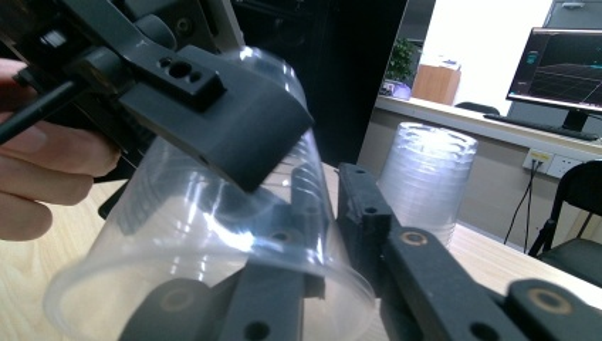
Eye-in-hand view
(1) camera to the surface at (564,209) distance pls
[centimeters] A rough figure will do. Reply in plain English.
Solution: The camera is 120 cm from the surface at (564,209).
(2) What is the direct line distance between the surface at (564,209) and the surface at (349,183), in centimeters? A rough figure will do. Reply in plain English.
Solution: I get 151 cm.
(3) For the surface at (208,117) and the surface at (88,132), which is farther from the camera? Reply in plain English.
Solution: The surface at (88,132) is further.
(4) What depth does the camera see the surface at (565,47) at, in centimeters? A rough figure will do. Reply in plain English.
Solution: It's 145 cm away.
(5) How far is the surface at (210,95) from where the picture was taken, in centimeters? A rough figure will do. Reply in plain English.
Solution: The camera is 7 cm from the surface at (210,95).
